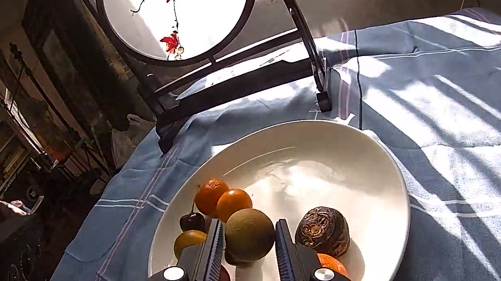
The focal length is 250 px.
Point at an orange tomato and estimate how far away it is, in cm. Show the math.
Pixel: (231, 201)
Opposite edges: (216, 212), (247, 194)
Span in pixels = √((247 − 216)² + (212 − 194)²) = 36 px
Actual span ≈ 3.6 cm
Depth = focal length × actual span / span in pixels = 250 × 3.6 / 36 = 25.0 cm
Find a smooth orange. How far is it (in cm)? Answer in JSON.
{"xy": [327, 258], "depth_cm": 15.5}
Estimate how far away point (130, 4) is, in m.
0.357
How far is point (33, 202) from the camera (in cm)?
279.8
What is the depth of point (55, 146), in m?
2.250
